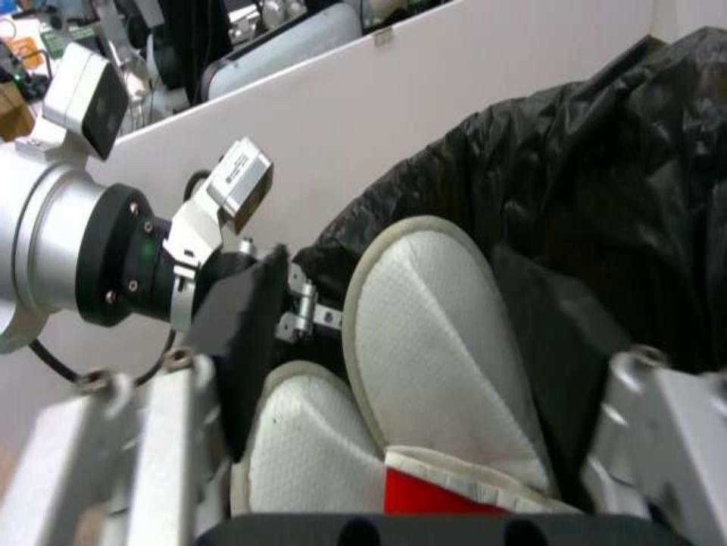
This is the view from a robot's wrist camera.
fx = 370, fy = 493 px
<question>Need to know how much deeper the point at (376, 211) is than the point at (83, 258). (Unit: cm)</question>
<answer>5</answer>
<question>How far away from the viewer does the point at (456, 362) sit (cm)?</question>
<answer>20</answer>
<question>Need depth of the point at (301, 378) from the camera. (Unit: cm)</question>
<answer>21</answer>
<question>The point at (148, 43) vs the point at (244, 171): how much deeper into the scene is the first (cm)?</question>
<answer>207</answer>
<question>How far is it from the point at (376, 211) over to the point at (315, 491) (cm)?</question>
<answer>14</answer>
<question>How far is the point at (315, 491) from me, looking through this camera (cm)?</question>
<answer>19</answer>
